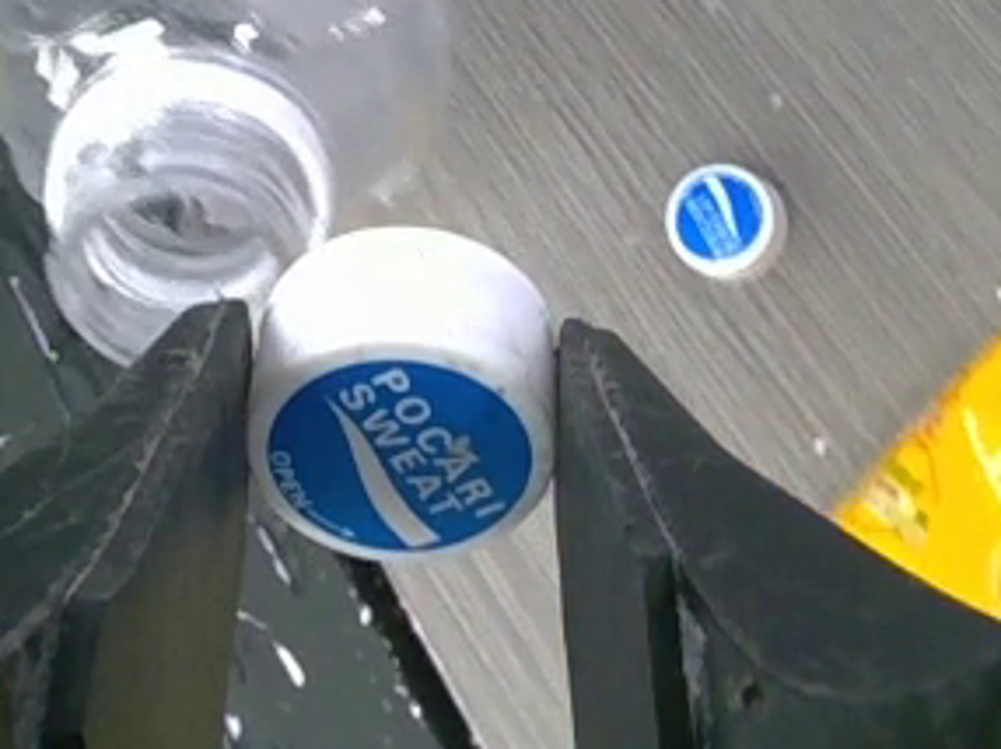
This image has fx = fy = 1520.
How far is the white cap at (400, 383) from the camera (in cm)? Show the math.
Real span ≈ 3.1 cm
Edges: (400, 229), (400, 558)
Span in the image = 558 - 229 = 329 px
Distance = focal length · real span / span in the image = 1520 · 3.1 / 329 = 14.3 cm
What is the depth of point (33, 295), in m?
0.518
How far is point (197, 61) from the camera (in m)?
0.177
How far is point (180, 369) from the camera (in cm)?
12.3
